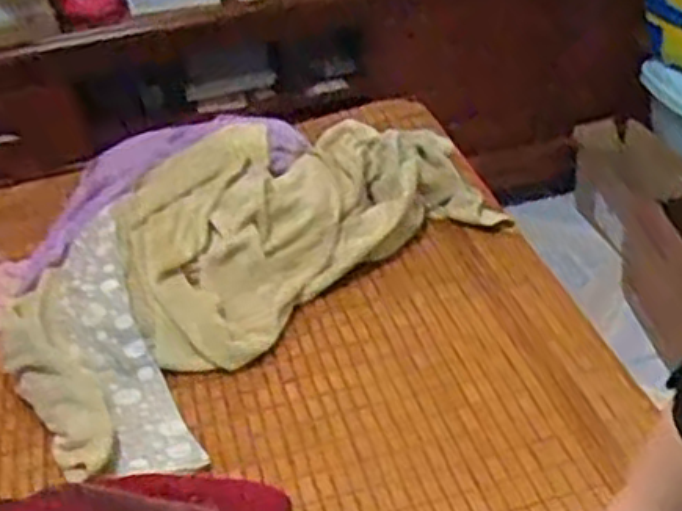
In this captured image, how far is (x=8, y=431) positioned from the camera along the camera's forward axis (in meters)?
0.962

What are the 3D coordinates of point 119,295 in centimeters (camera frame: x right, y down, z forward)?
(-22.7, 4.1, 103.5)

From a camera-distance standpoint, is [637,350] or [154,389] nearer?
[154,389]

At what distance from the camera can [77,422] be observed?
3.008 feet

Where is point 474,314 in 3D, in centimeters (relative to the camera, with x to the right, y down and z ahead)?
(13.7, 6.1, 102.8)

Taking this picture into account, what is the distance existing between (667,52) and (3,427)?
129.2 cm

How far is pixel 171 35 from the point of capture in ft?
5.813

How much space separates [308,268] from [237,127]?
24.2cm

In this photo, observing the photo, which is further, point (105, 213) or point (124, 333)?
point (105, 213)

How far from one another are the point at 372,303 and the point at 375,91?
0.969 m

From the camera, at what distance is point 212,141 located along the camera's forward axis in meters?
1.202

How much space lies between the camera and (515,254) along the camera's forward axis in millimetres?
1111

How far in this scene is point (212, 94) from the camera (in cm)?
193.8

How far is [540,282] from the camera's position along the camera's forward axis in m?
1.075

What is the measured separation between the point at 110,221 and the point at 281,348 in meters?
0.269

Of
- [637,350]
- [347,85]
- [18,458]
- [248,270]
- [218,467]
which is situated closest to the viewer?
[218,467]

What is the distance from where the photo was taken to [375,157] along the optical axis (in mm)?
1175

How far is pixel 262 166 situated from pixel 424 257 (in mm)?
214

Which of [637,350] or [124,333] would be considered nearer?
[124,333]

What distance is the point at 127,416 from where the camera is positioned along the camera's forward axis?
37.37 inches

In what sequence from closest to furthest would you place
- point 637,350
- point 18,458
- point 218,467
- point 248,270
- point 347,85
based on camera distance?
1. point 218,467
2. point 18,458
3. point 248,270
4. point 637,350
5. point 347,85

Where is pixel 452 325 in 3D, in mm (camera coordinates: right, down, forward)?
(112, 70, 1009)

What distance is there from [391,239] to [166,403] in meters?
0.311
